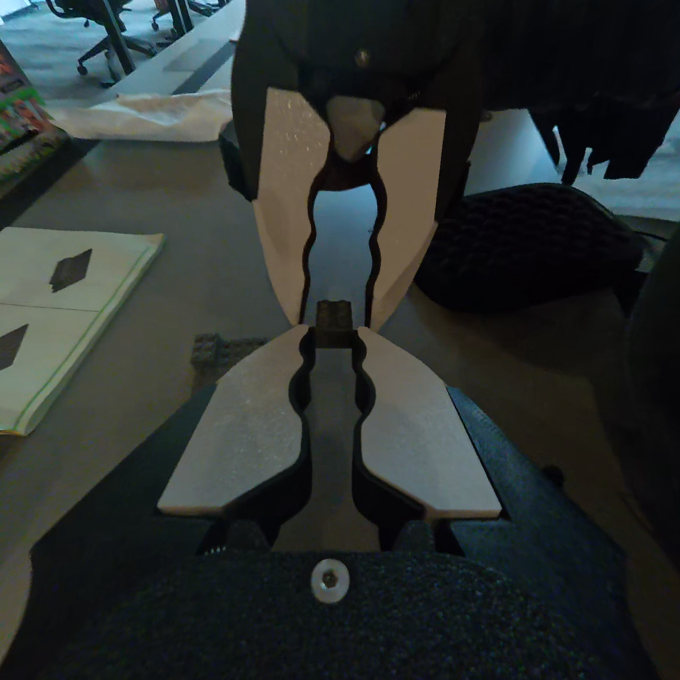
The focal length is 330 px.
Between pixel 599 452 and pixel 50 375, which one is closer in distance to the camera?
pixel 599 452

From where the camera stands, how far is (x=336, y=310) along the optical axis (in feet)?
0.492

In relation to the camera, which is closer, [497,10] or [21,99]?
[497,10]

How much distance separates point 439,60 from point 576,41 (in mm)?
147

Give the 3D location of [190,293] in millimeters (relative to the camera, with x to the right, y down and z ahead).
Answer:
(-127, -37, 277)

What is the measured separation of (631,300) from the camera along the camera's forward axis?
10.04 inches

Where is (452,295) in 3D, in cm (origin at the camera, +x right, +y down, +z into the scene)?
(8.4, -3.2, 25.0)

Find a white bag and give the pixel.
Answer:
(155, 118)

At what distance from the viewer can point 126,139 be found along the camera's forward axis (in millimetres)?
456

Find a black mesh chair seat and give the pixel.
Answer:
(530, 245)

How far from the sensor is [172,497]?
6.2 centimetres

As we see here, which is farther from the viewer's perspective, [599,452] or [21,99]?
[21,99]

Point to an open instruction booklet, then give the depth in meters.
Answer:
[28, 322], 0.260 meters

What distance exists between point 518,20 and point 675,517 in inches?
10.94

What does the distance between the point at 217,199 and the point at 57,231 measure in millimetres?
162

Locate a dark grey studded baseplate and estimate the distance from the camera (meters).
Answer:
(219, 352), 0.235 meters

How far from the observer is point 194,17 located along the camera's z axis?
11.911ft

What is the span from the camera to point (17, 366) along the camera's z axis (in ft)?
0.765

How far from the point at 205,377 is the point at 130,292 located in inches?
4.78

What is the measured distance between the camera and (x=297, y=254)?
0.465ft

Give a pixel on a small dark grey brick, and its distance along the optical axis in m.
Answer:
(333, 317), 0.146 m

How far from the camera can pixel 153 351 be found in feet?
0.796
